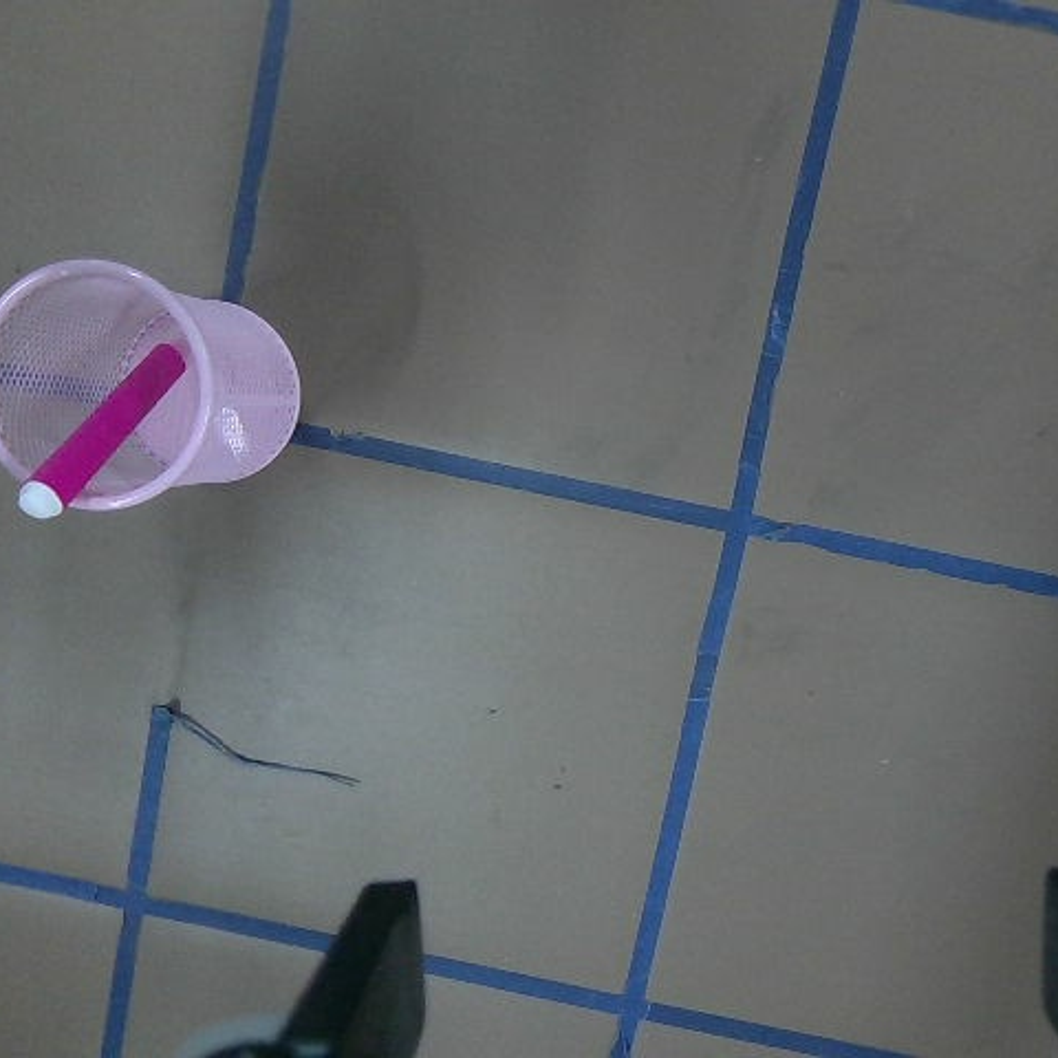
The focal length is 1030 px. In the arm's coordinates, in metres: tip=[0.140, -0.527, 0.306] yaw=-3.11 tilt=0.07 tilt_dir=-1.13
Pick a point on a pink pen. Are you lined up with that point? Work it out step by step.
Pink pen: at (95, 441)
Spot straight below the gripper: (699, 624)
Gap right in the picture ~ -0.214 m
Gap up in the picture ~ 0.084 m
Picture right, in the arm's axes = (cos(yaw), sin(yaw)) = (cos(-3.11), sin(-3.11)) = (-1.000, -0.032)
Picture up, in the arm's axes = (-sin(yaw), cos(yaw)) = (0.032, -1.000)
Move = gap right * picture right + gap up * picture up = -0.214 * (-1.000, -0.032) + 0.084 * (0.032, -1.000) = (0.217, -0.077) m
Goal = tip + move = (0.140, -0.527) + (0.217, -0.077) = (0.357, -0.604) m
Length of the move = sqrt(0.217**2 + (-0.077)**2) = 0.230 m
Lined up (within 0.02 m)? 0.230 >= 0.02, so no
